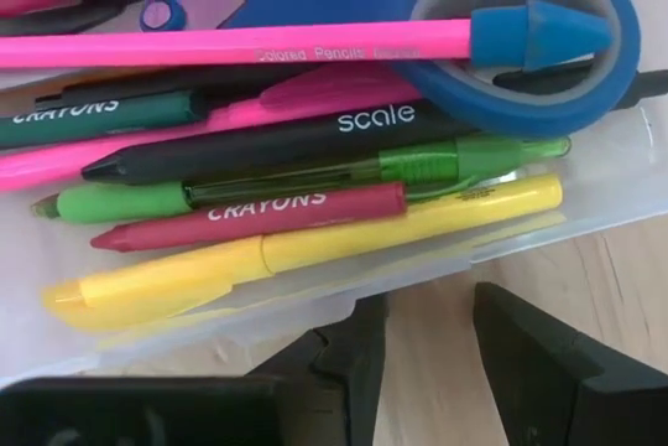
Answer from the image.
where's the maroon crayon from the tool tip, lateral vertical and depth
I need it in cm. Roughly is fine. Positive means right and up and forward.
=> -4, 2, 0
left/right + up/down from the gripper's centerline to the yellow pen at (x=307, y=253)
I need it in cm. Roughly is fine. Positive means right and up.
=> -3, 2
The green pen at (x=369, y=175) sits on which side of the fingers, left or right?
=> left
How far off are the gripper fingertips from the pink pencil, in cm? Roughly is fine.
=> 7
Relative to the claw's center line in the wrist camera, how far up or down is the green pen at (x=369, y=175), in cm? Roughly is fine. Count up as positive.
=> 3
